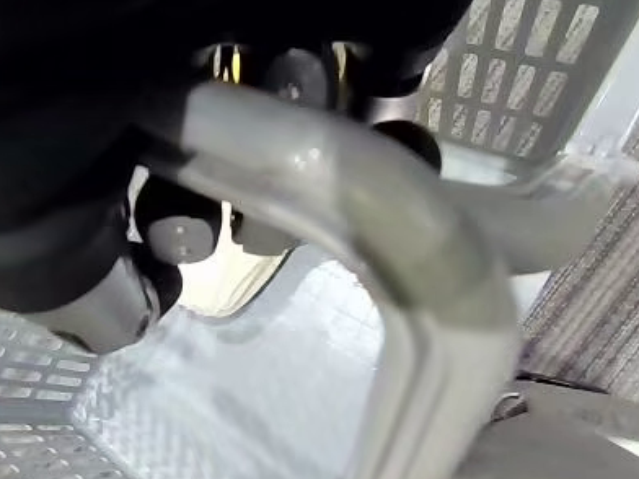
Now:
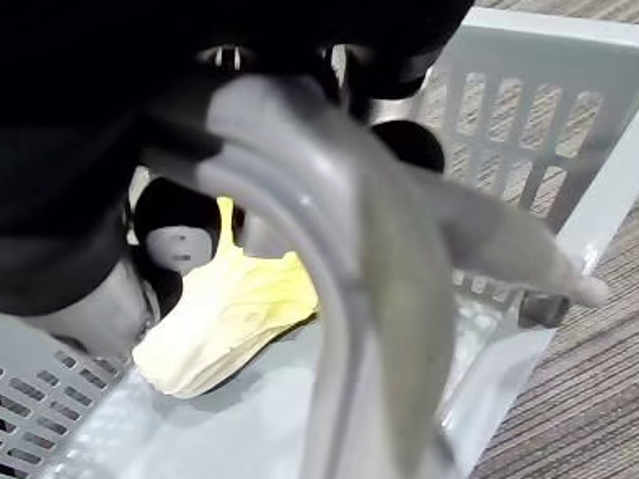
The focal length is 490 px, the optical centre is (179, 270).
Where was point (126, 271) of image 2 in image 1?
on the gripper
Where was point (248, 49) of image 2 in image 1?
on the gripper
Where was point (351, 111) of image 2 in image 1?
on the gripper
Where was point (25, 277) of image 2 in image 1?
on the gripper
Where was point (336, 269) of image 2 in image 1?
moved
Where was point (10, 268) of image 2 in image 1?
on the gripper
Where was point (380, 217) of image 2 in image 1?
moved
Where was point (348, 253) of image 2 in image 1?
moved
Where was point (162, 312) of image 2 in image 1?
on the gripper
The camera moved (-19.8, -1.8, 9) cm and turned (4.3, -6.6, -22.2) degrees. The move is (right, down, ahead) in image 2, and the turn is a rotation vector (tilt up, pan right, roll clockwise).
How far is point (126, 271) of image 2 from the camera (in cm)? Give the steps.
Match in image 1: it moves with the camera, so can't triangulate
Depth by eye ≈ 9.2 cm
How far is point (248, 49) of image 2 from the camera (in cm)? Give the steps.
Match in image 1: it moves with the camera, so can't triangulate
Depth by eye ≈ 6.6 cm
